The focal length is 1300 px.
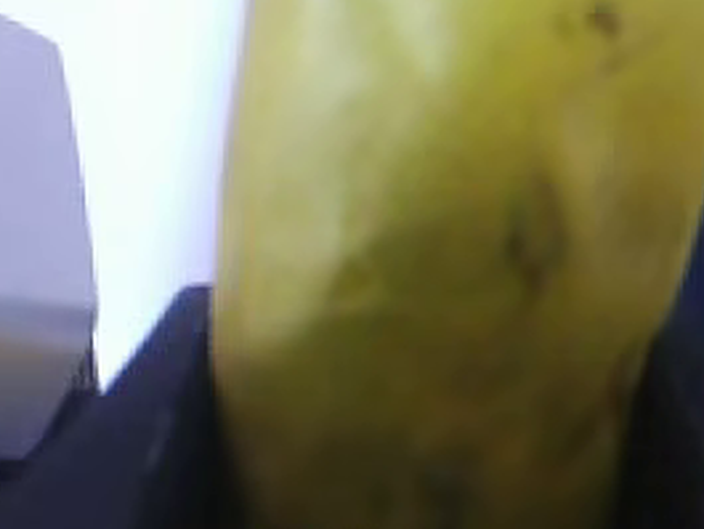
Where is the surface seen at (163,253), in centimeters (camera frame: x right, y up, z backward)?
(-8.7, 0.6, -61.6)

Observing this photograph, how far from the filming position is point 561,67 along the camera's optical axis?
0.084 meters

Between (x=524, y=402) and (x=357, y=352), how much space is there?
1.3 centimetres

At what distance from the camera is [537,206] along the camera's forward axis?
8.8cm

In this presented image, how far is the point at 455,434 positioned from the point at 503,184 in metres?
0.019

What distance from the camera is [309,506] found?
0.320 feet

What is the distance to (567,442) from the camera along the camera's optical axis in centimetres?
9.7

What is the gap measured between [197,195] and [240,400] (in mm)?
497

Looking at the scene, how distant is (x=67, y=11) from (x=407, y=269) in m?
0.594

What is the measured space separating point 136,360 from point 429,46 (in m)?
0.036

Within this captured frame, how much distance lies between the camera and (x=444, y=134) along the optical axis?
3.36 inches

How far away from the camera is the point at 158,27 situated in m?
0.596

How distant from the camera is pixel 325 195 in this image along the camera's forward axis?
8.9cm

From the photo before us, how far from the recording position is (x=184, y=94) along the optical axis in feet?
1.926

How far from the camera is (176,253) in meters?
0.608

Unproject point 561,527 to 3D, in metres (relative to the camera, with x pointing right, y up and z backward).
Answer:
(0.016, -0.019, -0.100)

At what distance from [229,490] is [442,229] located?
2.8cm

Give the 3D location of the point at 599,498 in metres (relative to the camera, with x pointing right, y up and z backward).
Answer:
(0.019, -0.018, -0.101)
